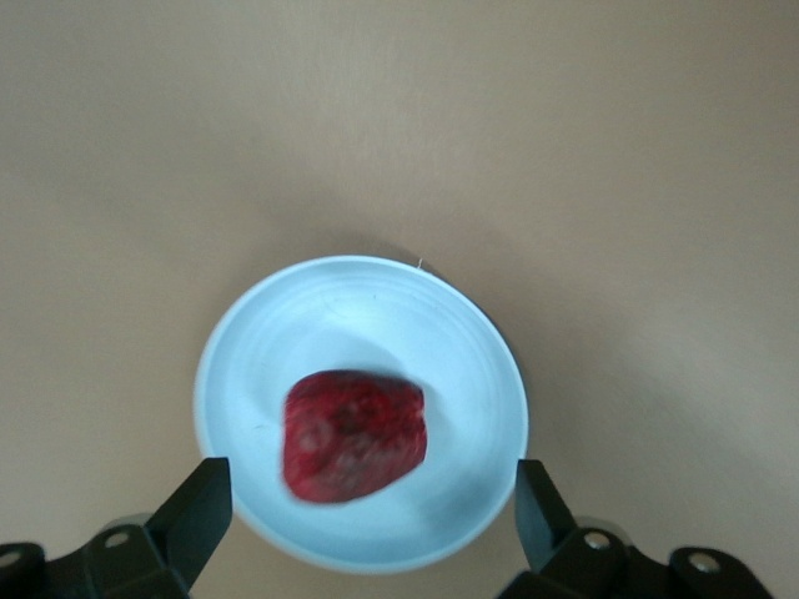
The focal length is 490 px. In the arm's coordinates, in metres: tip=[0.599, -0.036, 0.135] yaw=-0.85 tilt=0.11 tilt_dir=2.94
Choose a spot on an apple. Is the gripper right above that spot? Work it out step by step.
Apple: at (353, 434)
Where the gripper would land: (399, 395)
Offset right in the picture: about -0.020 m
Offset up in the picture: about -0.013 m
Picture right, in the arm's axes = (cos(yaw), sin(yaw)) = (cos(-0.85), sin(-0.85)) = (0.660, -0.751)
Picture up, in the arm's axes = (-sin(yaw), cos(yaw)) = (0.751, 0.660)
Move = offset right * picture right + offset up * picture up = -0.020 * (0.660, -0.751) + (-0.013) * (0.751, 0.660) = (-0.023, 0.006) m
Goal = tip + move = (0.599, -0.036) + (-0.023, 0.006) = (0.576, -0.030) m
Distance to move = sqrt((-0.023)^2 + 0.006^2) = 0.024 m
Lined up (within 0.02 m)? 0.024 >= 0.02, so no
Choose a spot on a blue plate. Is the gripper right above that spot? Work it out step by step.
Blue plate: at (361, 311)
Where the gripper would land: (399, 395)
Offset right in the picture: about -0.026 m
Offset up in the picture: about 0.039 m
Picture right, in the arm's axes = (cos(yaw), sin(yaw)) = (cos(-0.85), sin(-0.85)) = (0.660, -0.751)
Picture up, in the arm's axes = (-sin(yaw), cos(yaw)) = (0.751, 0.660)
Move = offset right * picture right + offset up * picture up = -0.026 * (0.660, -0.751) + 0.039 * (0.751, 0.660) = (0.012, 0.045) m
Goal = tip + move = (0.599, -0.036) + (0.012, 0.045) = (0.611, 0.009) m
Distance to move = sqrt(0.012^2 + 0.045^2) = 0.047 m
Lined up (within 0.02 m)? 0.047 >= 0.02, so no
